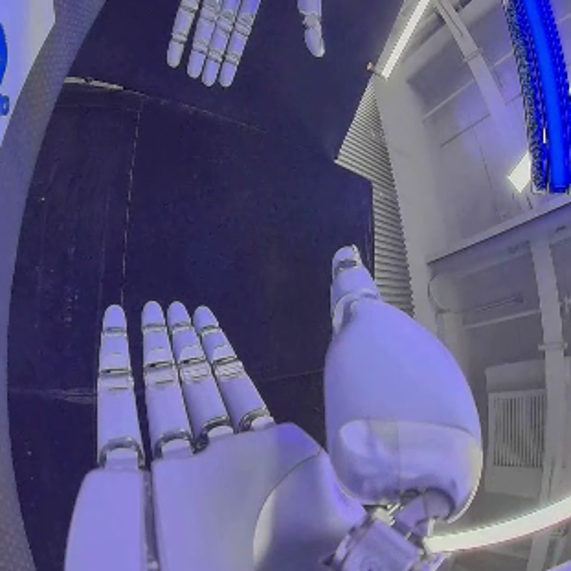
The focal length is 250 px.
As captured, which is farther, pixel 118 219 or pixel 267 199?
pixel 267 199

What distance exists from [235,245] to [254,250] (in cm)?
7.2

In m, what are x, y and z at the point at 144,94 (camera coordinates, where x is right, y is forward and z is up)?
(-0.497, 0.691, 0.541)

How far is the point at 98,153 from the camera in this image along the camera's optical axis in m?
0.588

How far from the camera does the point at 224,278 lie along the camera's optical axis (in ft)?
2.609

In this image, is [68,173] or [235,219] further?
[235,219]

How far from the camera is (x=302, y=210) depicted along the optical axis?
1035 millimetres

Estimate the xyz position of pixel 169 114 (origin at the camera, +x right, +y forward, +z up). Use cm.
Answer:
(-40.6, 73.9, 48.3)

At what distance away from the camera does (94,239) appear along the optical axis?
1.875 ft

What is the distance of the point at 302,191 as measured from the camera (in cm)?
105.0

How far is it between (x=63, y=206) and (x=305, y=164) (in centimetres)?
95.9

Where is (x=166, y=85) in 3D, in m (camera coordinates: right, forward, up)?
(-0.417, 0.702, 0.564)

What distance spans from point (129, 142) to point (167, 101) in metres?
0.201

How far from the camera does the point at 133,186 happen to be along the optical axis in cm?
64.9

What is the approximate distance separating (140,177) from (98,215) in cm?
16.4

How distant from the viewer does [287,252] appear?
0.958 metres

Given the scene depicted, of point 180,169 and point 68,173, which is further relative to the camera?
point 180,169

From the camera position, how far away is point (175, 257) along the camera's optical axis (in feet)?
2.320

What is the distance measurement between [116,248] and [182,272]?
0.680 feet

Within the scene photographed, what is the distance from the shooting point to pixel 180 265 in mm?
714

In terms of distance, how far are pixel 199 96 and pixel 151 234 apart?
0.456 meters
